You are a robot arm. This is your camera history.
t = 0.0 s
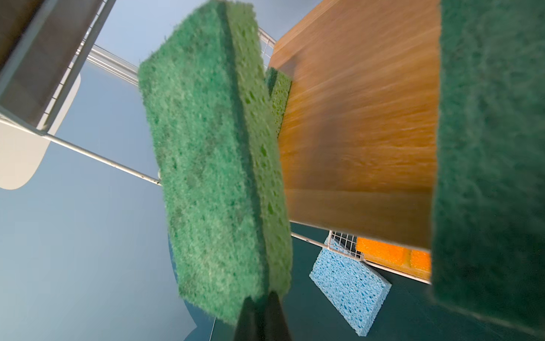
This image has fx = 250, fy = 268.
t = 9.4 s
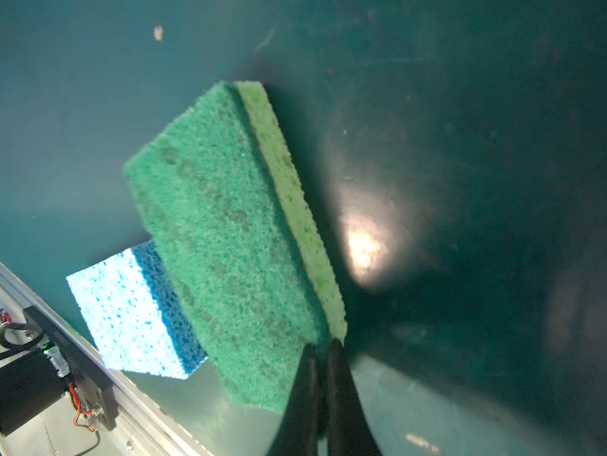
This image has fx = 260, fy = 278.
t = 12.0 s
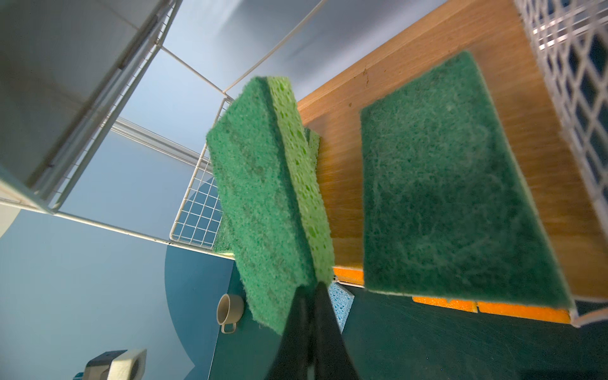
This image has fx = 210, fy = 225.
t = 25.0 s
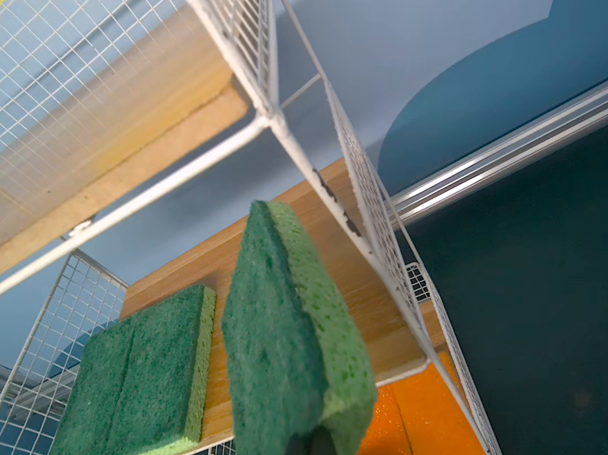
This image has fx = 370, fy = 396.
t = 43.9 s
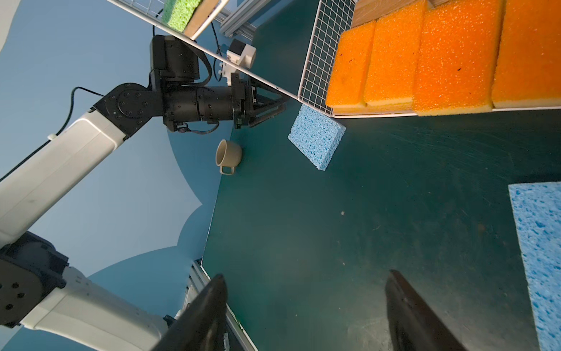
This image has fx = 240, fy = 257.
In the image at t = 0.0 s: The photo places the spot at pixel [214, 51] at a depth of 8.4 cm.
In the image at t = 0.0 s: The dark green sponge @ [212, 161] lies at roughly 9.2 cm from the camera.
